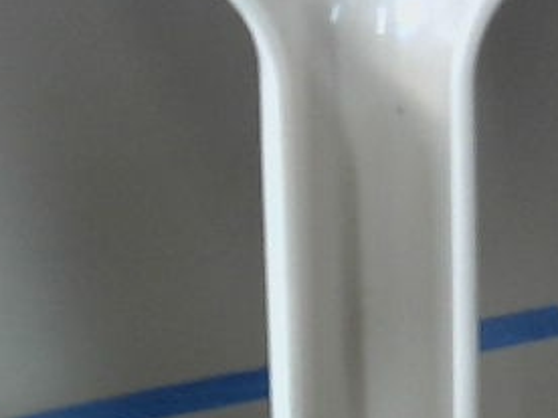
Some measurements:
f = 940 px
| point 57,5 camera distance | 0.26 metres |
| deeper object, point 556,348 vs point 302,61 | Point 556,348 |
| dist point 197,172 to point 556,348 | 0.12 metres |
| distance to point 102,13 minus distance to point 457,156 | 0.12 metres |
| est. distance point 302,61 to point 102,13 | 0.13 metres |
